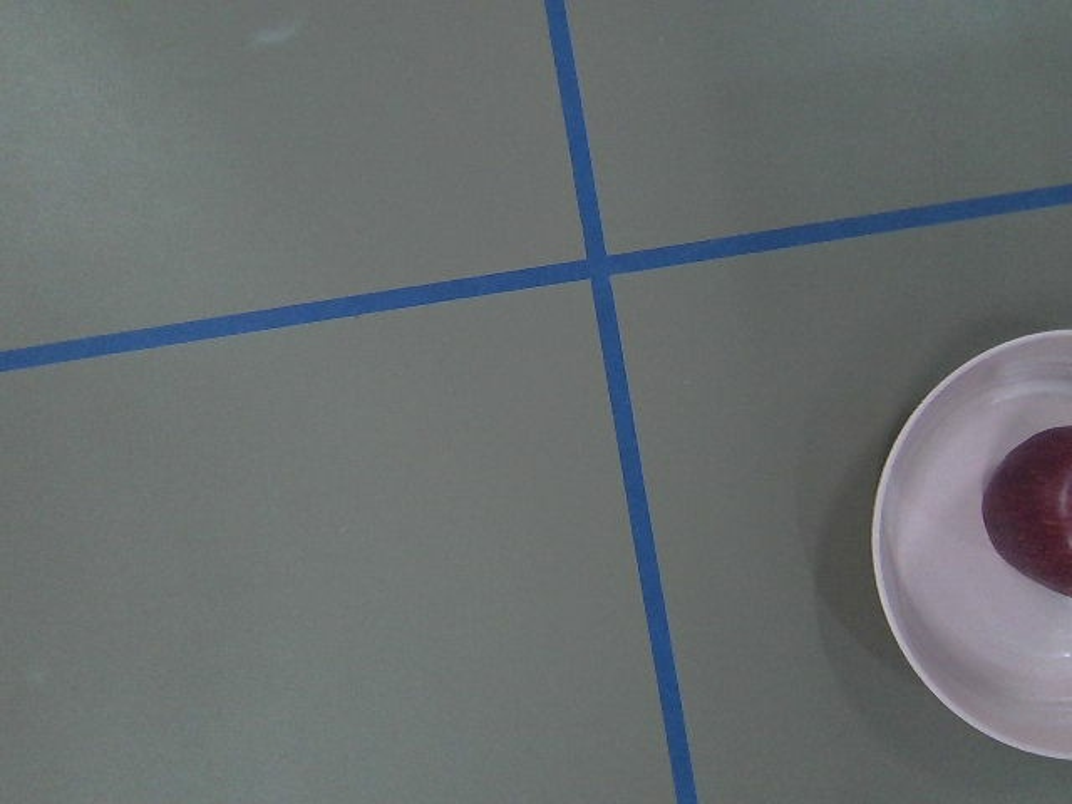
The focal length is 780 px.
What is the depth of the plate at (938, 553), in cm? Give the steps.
Actual span ≈ 16.8 cm
Edge pixels: (972, 360), (972, 724)
Span in the image = 724 - 360 = 364 px
Distance from the camera = focal length · actual span / span in the image = 780 · 16.8 / 364 = 36.0 cm
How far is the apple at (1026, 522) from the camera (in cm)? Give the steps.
Actual span ≈ 6.0 cm
Edge pixels: (1026, 441), (1026, 575)
Span in the image = 575 - 441 = 134 px
Distance from the camera = focal length · actual span / span in the image = 780 · 6.0 / 134 = 34.9 cm
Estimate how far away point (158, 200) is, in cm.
38.9
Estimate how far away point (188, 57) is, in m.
0.392
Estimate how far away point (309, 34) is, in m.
0.393
